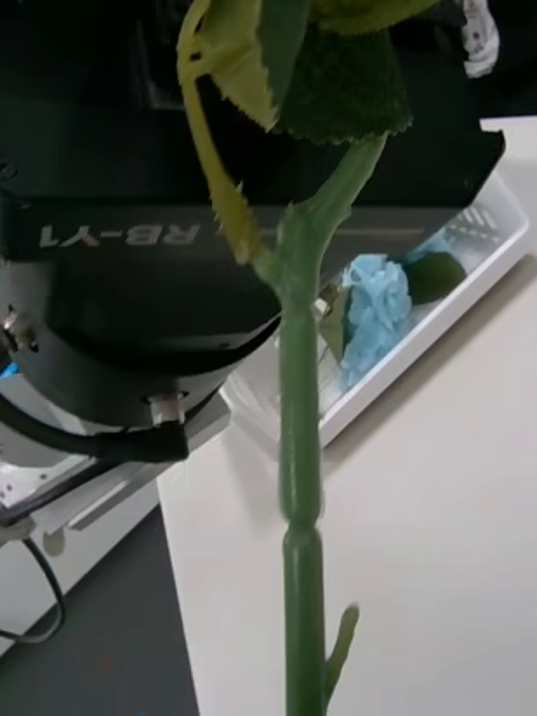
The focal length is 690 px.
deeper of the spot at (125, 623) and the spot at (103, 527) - The spot at (103, 527)
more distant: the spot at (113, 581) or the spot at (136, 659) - The spot at (113, 581)
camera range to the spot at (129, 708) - 1.9 m
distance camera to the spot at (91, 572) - 2.8 m
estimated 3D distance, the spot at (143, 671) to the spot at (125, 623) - 0.3 m
